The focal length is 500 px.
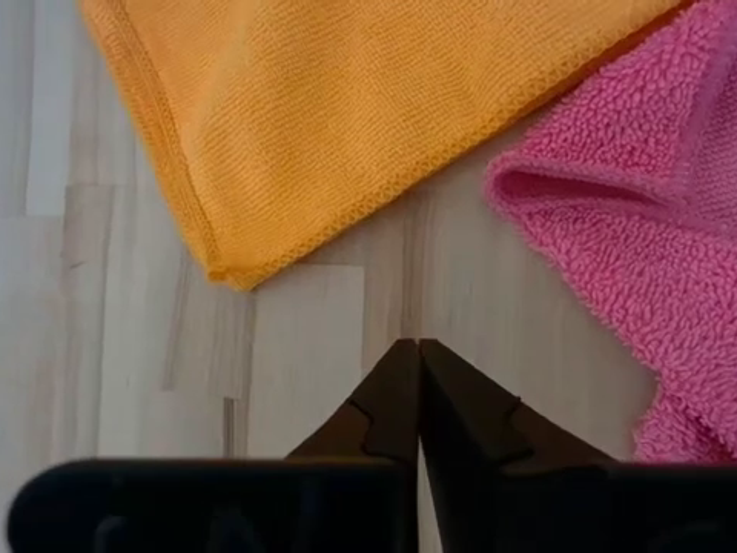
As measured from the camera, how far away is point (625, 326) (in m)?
0.14

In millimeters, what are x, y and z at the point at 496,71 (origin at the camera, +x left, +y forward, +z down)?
(-40, 154, -64)

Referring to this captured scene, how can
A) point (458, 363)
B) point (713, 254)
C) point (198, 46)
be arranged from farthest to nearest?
point (198, 46) > point (713, 254) > point (458, 363)

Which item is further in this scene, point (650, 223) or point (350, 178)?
point (350, 178)

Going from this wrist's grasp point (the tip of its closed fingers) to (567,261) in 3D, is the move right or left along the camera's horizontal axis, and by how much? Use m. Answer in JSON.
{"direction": "right", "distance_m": 0.046}

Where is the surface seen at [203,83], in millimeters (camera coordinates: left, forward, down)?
(61, 185, -71)

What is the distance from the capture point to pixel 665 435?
5.31 inches

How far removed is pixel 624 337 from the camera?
142mm

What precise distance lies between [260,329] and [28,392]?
11.7 cm

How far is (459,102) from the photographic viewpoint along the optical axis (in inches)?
6.21

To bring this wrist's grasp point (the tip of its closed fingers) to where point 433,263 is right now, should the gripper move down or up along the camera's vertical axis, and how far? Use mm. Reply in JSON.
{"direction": "up", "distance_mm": 24}

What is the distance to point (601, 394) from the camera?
14.8cm

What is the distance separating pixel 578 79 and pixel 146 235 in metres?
0.17

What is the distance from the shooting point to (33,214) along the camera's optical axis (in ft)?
0.72

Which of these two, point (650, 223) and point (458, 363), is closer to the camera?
point (458, 363)

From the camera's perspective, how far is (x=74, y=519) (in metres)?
0.04

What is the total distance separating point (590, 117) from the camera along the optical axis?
0.454ft

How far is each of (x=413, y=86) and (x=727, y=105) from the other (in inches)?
3.57

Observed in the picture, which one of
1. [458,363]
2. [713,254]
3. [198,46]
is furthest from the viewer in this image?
[198,46]

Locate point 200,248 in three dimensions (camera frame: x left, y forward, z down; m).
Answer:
(0.060, 0.180, -0.010)

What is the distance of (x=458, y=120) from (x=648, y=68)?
5.4 cm

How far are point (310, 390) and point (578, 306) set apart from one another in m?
0.09

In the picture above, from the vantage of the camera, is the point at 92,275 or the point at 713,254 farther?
the point at 92,275

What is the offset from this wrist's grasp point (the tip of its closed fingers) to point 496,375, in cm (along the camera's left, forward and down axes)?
(-2.8, 4.8, 1.2)

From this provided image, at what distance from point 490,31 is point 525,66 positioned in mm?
17

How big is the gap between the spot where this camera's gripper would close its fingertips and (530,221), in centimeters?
6.4

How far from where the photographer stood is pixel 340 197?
169 millimetres
